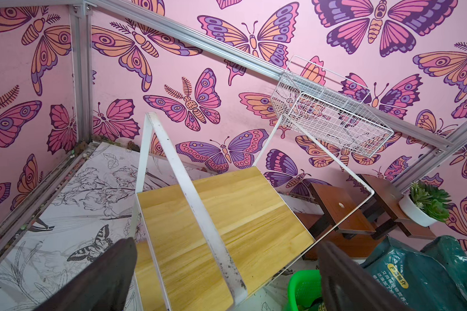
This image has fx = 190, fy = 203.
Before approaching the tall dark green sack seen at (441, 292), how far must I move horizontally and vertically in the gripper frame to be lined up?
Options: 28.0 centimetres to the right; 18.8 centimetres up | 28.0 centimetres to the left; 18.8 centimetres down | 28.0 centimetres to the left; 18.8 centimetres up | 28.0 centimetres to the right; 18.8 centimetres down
28.0 centimetres to the right; 18.8 centimetres down

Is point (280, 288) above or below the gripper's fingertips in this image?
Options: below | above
below

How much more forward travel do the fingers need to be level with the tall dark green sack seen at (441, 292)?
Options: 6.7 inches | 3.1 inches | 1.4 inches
3.1 inches

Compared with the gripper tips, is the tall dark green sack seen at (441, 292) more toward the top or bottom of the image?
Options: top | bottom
bottom

